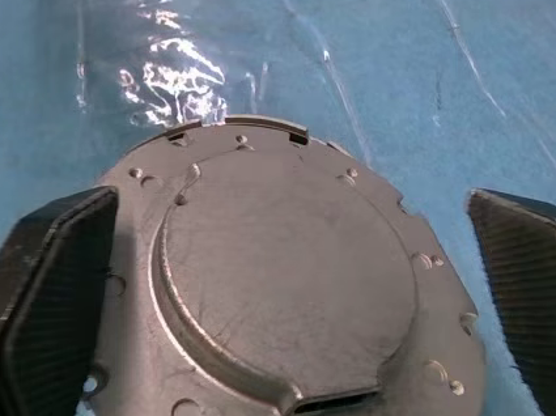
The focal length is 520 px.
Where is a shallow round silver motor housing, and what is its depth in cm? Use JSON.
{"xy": [288, 319], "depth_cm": 8.4}
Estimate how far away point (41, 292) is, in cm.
6.6
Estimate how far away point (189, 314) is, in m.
0.083
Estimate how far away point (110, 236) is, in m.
0.092
